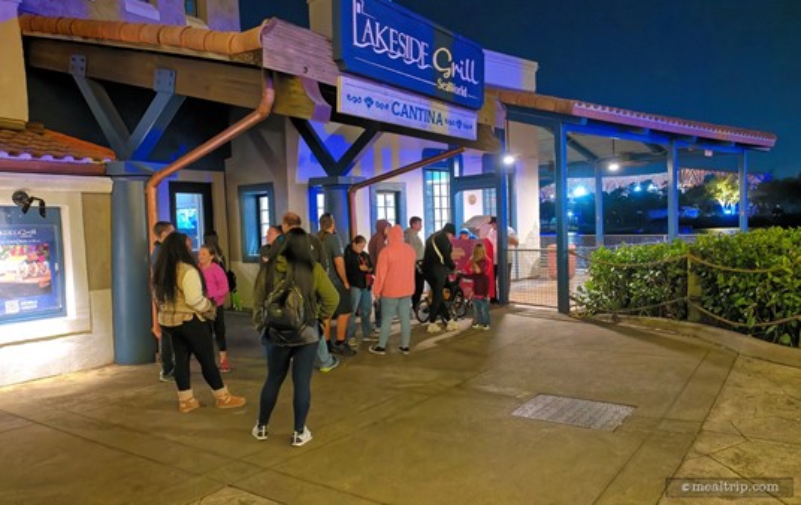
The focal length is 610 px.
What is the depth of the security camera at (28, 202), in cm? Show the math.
Opposite edges: (11, 196), (46, 212)
Physical size ≈ 40.0 cm
Size in the image = √((46 − 11)² + (212 − 196)²) = 38 px
Depth = focal length × physical size ÷ size in the image = 610 × 40.0 ÷ 38 = 642.1 cm
